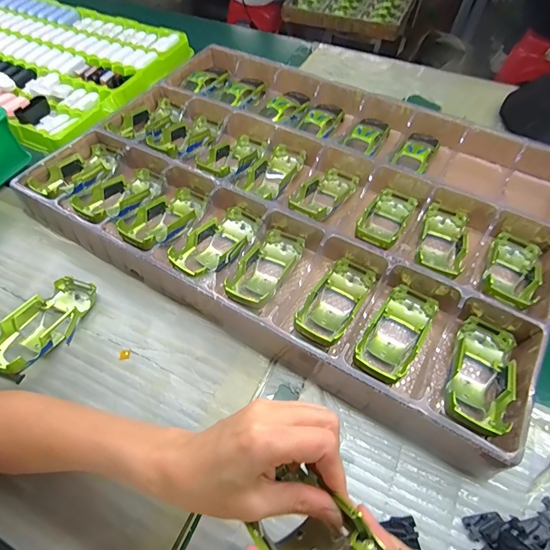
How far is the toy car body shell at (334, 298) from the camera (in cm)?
38.0
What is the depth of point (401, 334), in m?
0.342
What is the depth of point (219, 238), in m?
0.407
